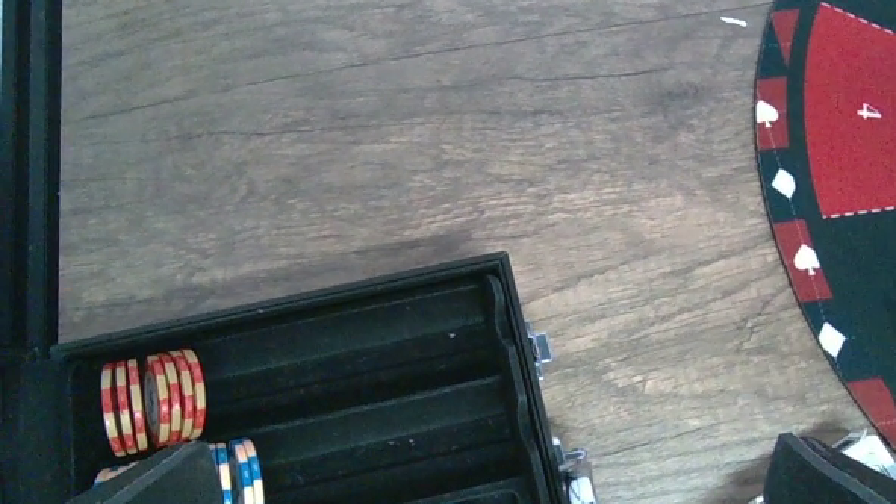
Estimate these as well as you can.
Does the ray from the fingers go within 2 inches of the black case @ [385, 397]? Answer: no
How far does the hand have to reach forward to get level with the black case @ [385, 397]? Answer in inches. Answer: 6.0
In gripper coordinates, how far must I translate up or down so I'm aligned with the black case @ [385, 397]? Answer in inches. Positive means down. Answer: 4.0
